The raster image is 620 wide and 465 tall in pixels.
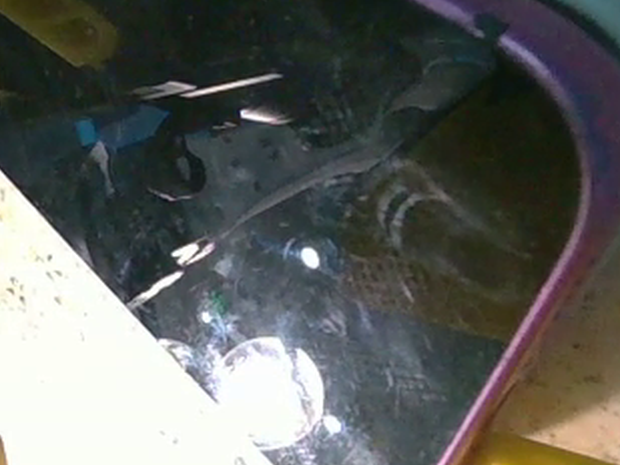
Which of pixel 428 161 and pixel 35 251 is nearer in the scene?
pixel 428 161

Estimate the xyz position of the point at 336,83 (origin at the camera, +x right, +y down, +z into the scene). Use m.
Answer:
(0.003, -0.016, 0.083)

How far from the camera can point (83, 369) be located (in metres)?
0.165

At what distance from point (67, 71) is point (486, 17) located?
0.065m

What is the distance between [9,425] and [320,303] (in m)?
0.138

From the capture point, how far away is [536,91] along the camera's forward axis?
0.230 ft

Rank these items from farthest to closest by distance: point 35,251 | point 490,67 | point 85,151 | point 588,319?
1. point 35,251
2. point 85,151
3. point 588,319
4. point 490,67

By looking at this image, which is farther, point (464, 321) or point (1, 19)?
point (1, 19)

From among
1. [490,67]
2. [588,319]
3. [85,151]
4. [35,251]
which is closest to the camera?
[490,67]

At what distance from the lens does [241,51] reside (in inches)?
3.53

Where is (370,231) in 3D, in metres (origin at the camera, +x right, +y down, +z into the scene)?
(0.006, 0.000, 0.087)

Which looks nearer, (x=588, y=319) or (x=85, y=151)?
(x=588, y=319)

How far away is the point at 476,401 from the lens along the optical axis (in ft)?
0.281

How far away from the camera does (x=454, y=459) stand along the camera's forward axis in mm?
91

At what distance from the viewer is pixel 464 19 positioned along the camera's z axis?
7.2 centimetres

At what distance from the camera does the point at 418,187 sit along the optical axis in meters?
0.081

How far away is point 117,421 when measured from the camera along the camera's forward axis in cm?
16.4

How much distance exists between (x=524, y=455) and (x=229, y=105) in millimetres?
51

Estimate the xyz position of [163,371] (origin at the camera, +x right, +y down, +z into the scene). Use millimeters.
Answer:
(-28, 26, 147)

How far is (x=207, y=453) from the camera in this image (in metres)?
0.147

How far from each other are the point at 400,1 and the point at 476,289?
0.029 meters
